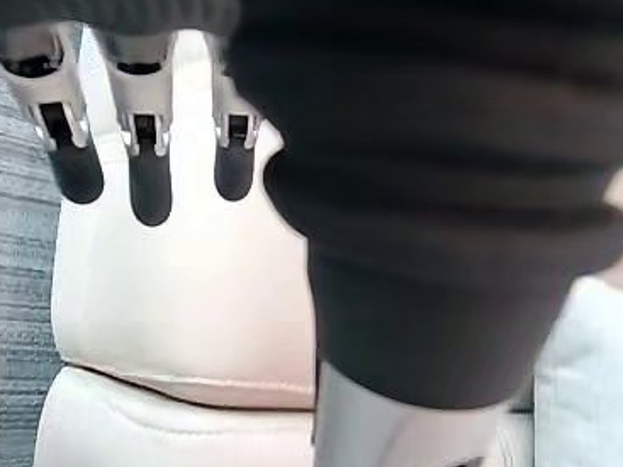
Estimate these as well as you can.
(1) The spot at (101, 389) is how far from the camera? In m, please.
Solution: 0.335 metres
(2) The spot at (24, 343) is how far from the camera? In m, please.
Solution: 0.513 metres
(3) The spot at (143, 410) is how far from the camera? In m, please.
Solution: 0.296 metres
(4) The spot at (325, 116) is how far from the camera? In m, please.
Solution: 0.056 metres
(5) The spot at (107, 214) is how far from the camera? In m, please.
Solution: 0.381 metres
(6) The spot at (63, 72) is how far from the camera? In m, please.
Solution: 0.120 metres
